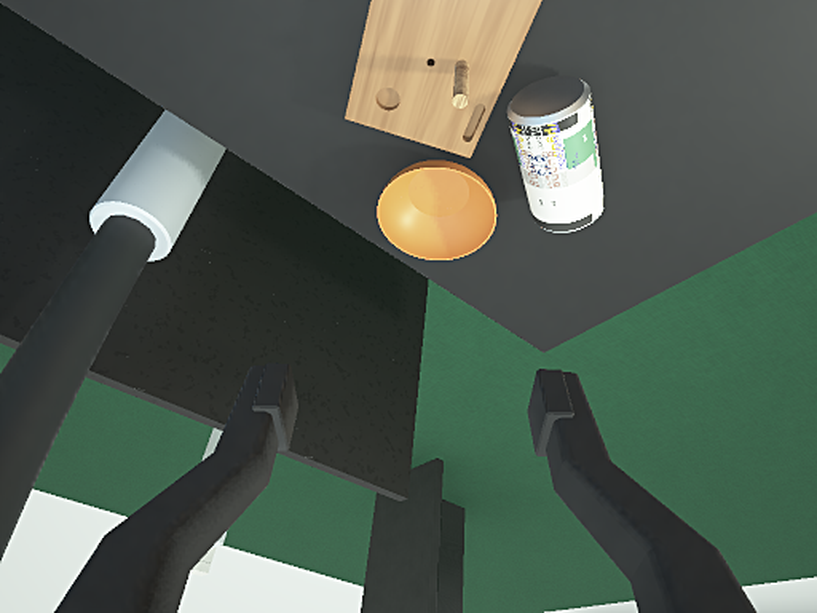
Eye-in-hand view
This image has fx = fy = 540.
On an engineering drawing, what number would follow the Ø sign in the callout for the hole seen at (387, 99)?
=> roughly 20 mm
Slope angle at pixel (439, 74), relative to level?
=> roughly 1°
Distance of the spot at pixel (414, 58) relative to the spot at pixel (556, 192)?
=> roughly 160 mm
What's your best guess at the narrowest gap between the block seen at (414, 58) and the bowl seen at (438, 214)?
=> roughly 9 mm
